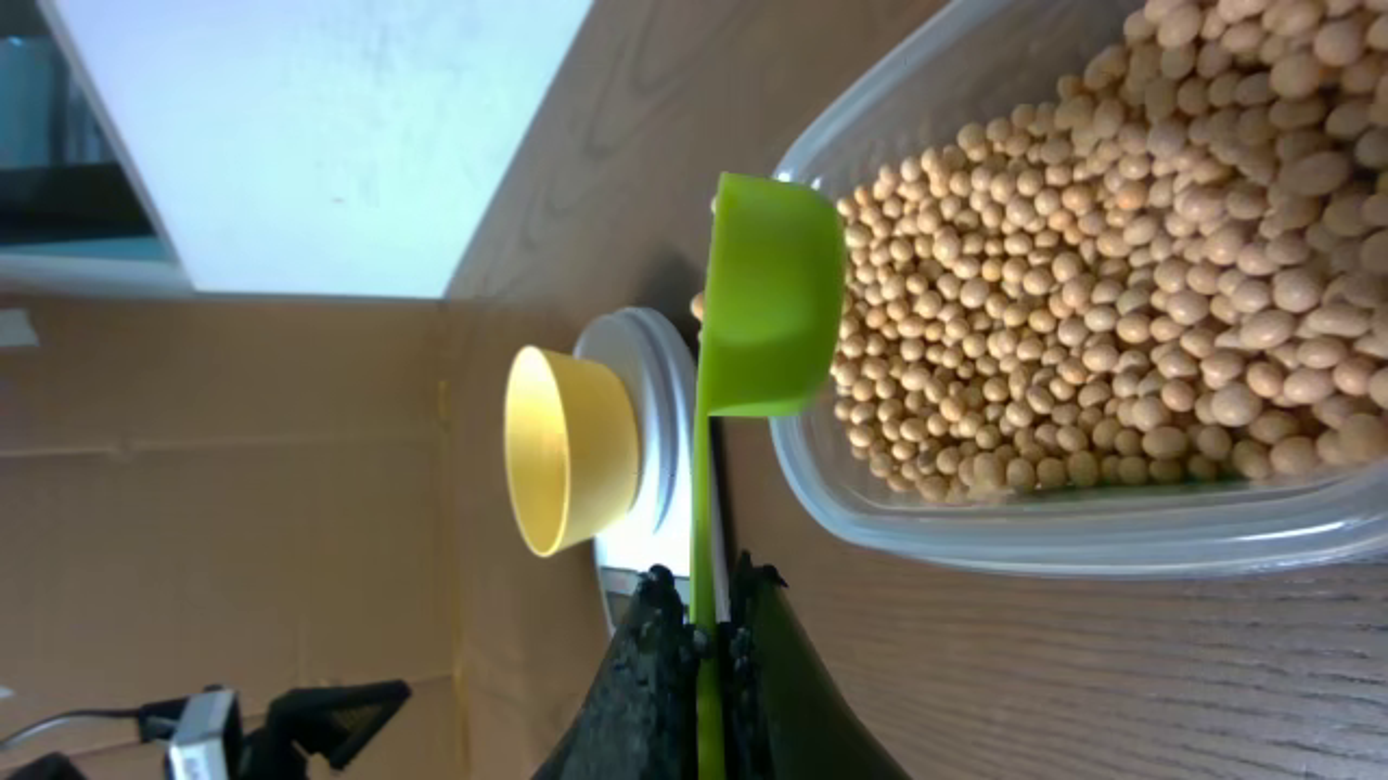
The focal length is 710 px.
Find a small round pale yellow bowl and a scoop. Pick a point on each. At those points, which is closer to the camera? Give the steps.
Small round pale yellow bowl: at (571, 421), depth ≈ 35.5 cm
Scoop: at (773, 291), depth ≈ 11.6 cm
Depths: 11.6 < 35.5
Answer: scoop
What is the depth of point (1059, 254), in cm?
16.2
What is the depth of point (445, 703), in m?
1.075
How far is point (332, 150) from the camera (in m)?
0.712
